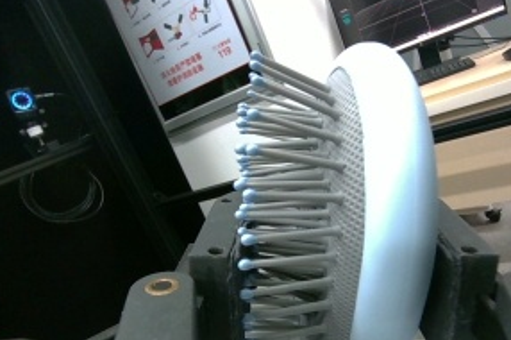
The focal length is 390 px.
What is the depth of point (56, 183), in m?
1.382
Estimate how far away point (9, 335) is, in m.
1.218
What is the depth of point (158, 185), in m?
1.528
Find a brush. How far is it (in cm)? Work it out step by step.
Location: (336, 215)
Endpoints: (241, 226), (436, 228)
Apparent size = sqrt((436 - 241)^2 + (228 - 226)^2) = 195 px
True size ≈ 4.2 cm
Depth = focal length * true size / apparent size = 390 * 4.2 / 195 = 8.4 cm
